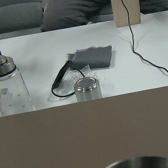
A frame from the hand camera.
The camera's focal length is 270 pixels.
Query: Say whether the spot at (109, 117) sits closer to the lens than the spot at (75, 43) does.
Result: yes
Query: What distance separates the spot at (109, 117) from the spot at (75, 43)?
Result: 57.7 cm
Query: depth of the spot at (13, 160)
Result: 36.7 cm
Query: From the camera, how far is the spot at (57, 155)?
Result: 35.6 cm
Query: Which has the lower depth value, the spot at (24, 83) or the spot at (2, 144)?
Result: the spot at (2, 144)
